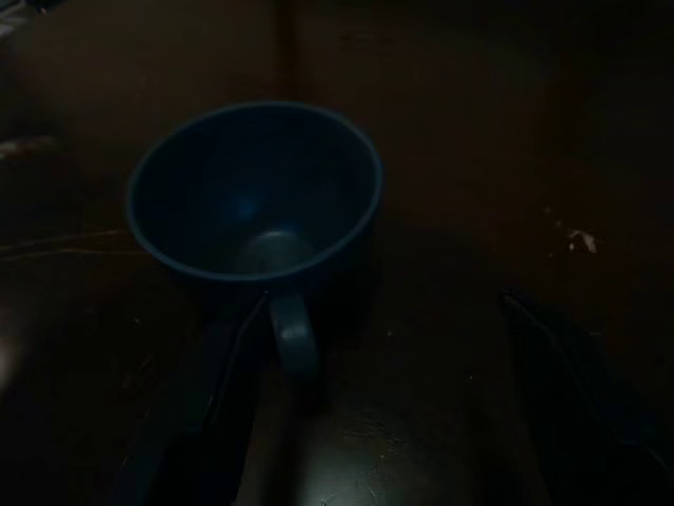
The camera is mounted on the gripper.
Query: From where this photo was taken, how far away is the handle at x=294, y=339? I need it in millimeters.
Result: About 125 millimeters.
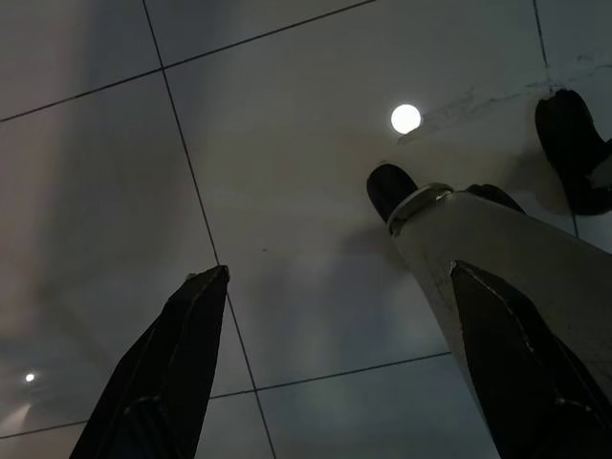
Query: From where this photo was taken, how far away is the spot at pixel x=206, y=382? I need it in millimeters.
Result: About 90 millimeters.
